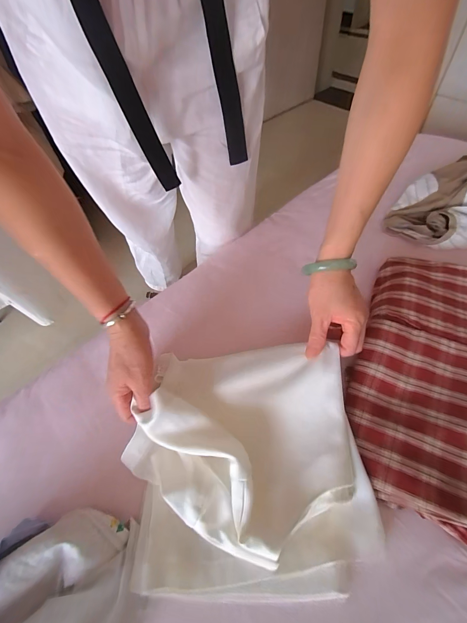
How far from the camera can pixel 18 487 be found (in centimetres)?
34.9

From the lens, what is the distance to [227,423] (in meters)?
0.34

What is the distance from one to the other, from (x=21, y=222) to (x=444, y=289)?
54.0 centimetres

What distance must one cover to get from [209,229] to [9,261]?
1.978ft

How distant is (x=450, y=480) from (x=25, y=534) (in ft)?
1.47

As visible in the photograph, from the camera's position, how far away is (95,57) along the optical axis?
13.61 inches

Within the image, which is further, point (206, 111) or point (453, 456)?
point (206, 111)

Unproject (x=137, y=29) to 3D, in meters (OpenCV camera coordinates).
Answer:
(-0.114, -0.335, 0.335)

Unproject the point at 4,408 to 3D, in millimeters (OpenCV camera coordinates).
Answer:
(-337, 143, 416)

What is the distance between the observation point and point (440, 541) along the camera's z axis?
0.953ft

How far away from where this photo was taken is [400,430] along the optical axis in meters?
0.32

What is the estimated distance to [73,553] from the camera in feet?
0.91

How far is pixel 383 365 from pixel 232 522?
0.26 metres

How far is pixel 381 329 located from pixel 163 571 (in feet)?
1.23

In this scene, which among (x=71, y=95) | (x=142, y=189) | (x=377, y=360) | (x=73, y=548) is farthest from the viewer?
(x=142, y=189)

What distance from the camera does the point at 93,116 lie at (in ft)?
1.46

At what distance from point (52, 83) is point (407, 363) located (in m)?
0.65

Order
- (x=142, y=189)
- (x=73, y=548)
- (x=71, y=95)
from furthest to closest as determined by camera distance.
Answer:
(x=142, y=189)
(x=71, y=95)
(x=73, y=548)

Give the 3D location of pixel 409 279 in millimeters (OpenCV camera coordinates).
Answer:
(266, -48, 427)

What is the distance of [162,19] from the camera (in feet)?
1.09

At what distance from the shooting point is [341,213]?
325 millimetres

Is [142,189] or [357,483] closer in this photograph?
[357,483]

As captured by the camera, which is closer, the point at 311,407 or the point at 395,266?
the point at 311,407
